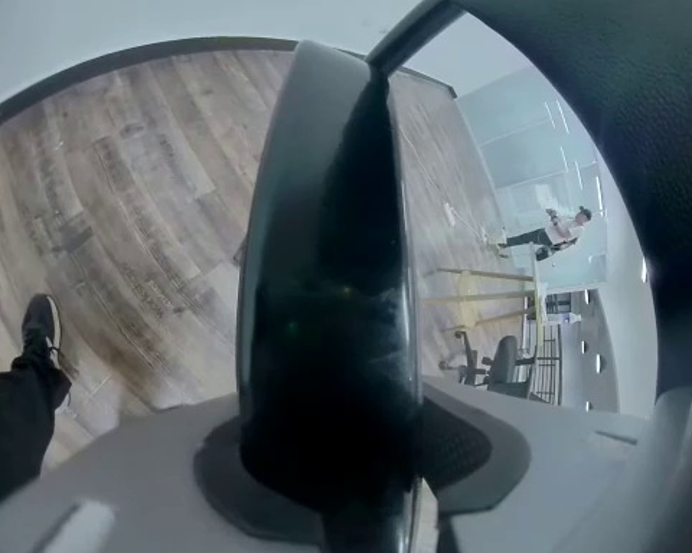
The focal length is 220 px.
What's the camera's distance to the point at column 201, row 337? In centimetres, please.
Looks like 56.3 centimetres.
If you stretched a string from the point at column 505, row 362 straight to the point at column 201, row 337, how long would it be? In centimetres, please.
Estimated: 169.2 centimetres.
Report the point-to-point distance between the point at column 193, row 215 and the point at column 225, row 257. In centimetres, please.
Close to 16.0 centimetres.
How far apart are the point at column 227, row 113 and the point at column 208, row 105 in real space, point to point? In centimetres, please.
Straight line: 7.4 centimetres.
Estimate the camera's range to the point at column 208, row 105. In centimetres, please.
It's roughly 59.3 centimetres from the lens.
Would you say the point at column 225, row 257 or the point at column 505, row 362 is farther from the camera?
The point at column 505, row 362.
